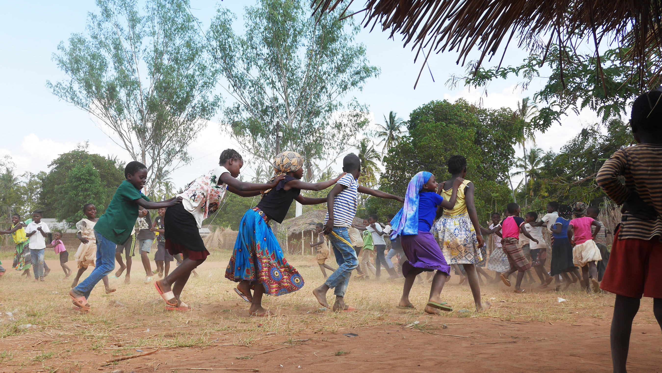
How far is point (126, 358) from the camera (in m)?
3.044
